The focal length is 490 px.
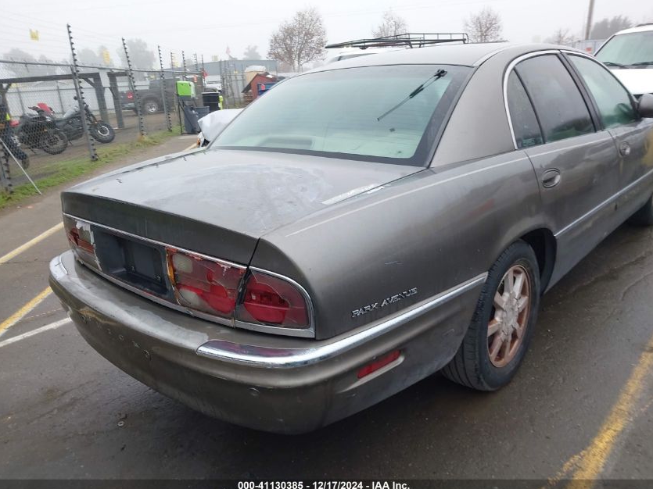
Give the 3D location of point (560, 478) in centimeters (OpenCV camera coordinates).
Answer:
(92, 92, 192)

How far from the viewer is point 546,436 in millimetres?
2131

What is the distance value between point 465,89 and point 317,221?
1147 millimetres

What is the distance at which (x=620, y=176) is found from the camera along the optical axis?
3.24m

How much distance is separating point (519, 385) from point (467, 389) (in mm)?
279

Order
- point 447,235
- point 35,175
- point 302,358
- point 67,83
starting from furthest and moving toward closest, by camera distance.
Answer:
point 67,83 → point 35,175 → point 447,235 → point 302,358

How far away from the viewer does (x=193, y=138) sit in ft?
43.7

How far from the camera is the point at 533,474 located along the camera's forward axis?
1.94 metres

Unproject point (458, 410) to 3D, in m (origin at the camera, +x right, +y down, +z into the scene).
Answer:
(0.63, 0.79, 2.32)

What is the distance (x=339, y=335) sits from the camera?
1.56 meters

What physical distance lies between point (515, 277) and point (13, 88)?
9088mm

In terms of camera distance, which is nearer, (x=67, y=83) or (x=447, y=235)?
(x=447, y=235)

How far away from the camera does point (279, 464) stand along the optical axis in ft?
6.75

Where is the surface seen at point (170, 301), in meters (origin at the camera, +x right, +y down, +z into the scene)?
(-0.58, 0.21, 1.82)

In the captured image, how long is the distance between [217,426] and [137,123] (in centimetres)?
1282

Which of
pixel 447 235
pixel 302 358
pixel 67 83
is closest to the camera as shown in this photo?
pixel 302 358

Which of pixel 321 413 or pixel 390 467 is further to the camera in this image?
pixel 390 467

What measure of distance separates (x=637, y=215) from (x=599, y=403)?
9.37ft

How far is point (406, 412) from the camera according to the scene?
2.34m

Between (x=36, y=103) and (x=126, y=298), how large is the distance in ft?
30.0

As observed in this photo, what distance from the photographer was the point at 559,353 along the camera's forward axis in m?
2.73

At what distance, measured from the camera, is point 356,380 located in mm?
1623
